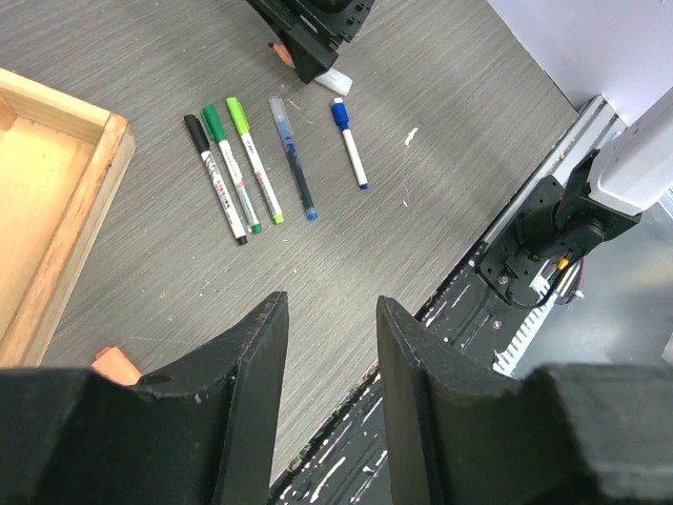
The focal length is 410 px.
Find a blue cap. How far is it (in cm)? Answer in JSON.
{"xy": [340, 113], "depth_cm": 47.0}
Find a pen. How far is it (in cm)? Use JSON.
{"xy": [200, 139], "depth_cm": 40.9}
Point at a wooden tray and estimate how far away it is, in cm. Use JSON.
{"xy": [66, 149], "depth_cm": 36.7}
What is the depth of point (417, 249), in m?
0.483
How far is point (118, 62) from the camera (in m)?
0.405
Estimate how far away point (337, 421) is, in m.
0.410
